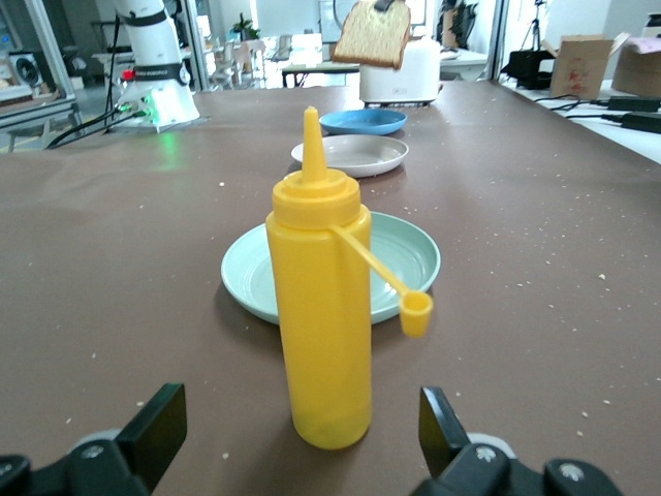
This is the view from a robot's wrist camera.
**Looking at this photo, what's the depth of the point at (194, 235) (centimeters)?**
48.1 cm.

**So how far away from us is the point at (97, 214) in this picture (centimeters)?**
54.7 cm.

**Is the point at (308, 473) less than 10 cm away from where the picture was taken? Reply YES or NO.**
NO.

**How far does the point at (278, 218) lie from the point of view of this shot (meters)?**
0.167 m.

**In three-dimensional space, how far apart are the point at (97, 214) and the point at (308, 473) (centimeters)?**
48.7 cm.

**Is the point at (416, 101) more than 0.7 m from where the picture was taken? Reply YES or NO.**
YES.

